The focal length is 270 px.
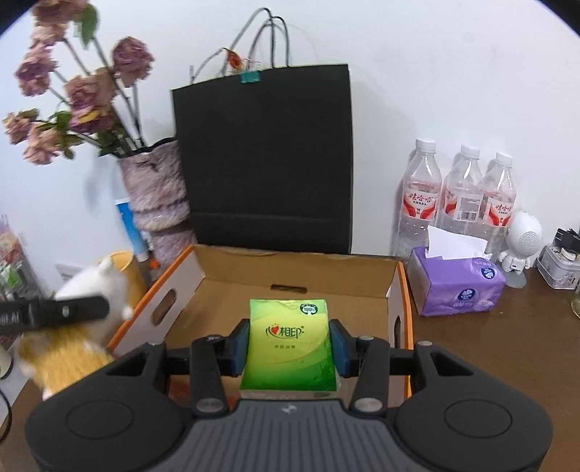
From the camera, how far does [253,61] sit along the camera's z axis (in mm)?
347

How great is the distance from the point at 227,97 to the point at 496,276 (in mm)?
445

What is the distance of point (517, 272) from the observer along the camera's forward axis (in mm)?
377

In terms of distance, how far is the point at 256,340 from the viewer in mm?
122

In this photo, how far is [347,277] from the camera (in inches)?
15.27

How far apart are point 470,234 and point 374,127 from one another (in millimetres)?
233

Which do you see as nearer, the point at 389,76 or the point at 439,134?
the point at 389,76

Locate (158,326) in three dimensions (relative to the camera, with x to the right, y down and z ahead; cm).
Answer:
(-19.0, 9.3, 35.0)

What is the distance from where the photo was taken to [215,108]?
306 millimetres

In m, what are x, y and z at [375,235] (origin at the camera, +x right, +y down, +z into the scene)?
(0.160, -0.049, 0.486)

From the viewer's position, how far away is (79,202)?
63.5cm

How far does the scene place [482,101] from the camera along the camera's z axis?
0.944ft

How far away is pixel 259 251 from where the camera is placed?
1.310 feet

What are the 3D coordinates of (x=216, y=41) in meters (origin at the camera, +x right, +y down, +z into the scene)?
(-0.124, -0.373, 0.332)

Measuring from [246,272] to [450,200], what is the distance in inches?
13.68

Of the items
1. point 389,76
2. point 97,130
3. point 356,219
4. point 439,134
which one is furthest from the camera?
point 356,219

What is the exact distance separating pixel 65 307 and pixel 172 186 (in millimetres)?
357

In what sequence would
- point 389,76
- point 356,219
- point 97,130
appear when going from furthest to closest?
point 356,219
point 389,76
point 97,130

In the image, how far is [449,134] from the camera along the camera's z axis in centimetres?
34.1

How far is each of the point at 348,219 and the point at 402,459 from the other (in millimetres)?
327

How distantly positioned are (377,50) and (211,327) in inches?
19.07

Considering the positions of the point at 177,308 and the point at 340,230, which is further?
the point at 177,308
